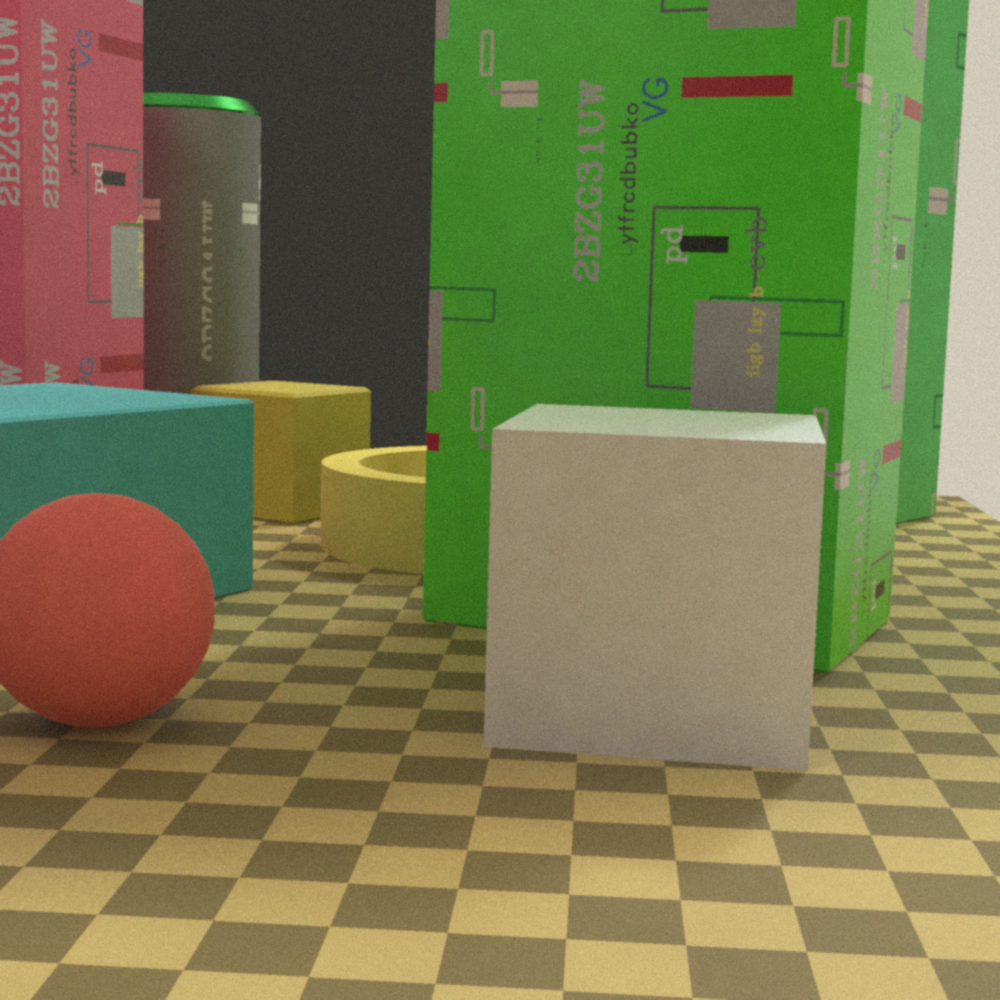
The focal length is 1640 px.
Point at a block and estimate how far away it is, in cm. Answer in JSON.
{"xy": [654, 584], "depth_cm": 26.8}
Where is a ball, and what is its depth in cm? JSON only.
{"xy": [101, 610], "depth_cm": 26.1}
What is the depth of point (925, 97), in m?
0.521
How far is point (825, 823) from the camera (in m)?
0.242
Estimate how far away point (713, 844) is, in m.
0.232
